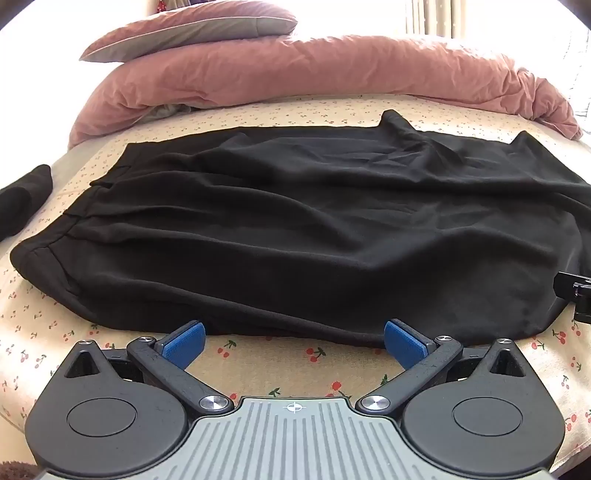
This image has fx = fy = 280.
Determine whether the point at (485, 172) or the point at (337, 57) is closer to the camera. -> point at (485, 172)
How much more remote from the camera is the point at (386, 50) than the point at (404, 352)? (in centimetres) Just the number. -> 41
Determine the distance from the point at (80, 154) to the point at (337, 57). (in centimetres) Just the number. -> 70
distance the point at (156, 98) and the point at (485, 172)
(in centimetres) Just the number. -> 73
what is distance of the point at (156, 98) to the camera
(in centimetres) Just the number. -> 55
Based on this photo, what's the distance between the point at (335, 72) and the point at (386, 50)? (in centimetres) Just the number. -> 16
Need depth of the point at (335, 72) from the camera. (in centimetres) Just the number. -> 54
